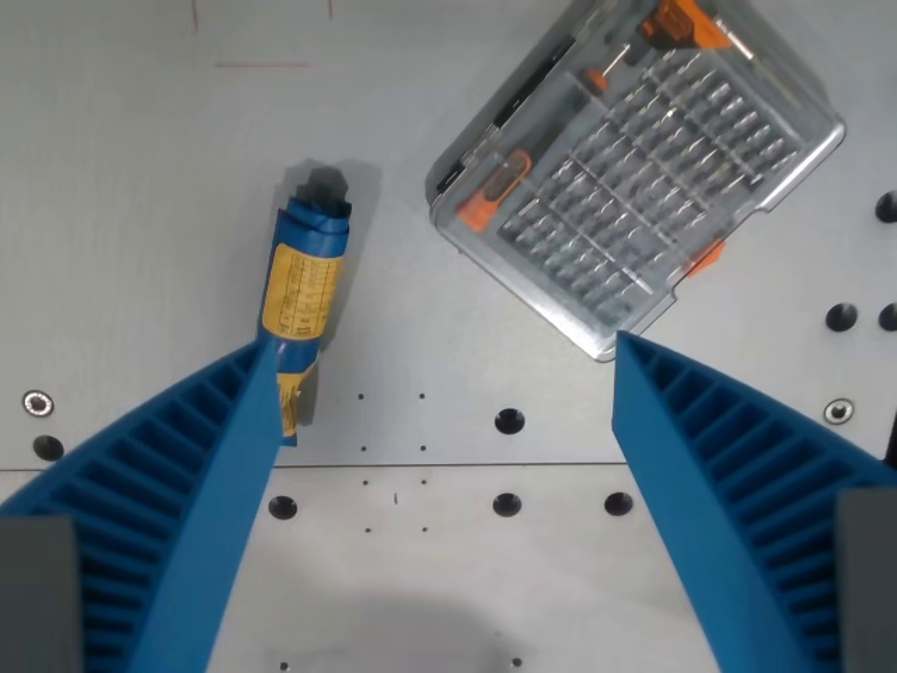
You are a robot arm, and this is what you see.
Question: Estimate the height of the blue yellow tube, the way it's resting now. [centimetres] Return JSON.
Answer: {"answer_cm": 3.3}

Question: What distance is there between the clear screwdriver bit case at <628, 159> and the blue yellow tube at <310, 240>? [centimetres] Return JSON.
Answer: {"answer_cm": 16.4}

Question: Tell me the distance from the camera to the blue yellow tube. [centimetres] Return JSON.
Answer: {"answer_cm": 42.2}

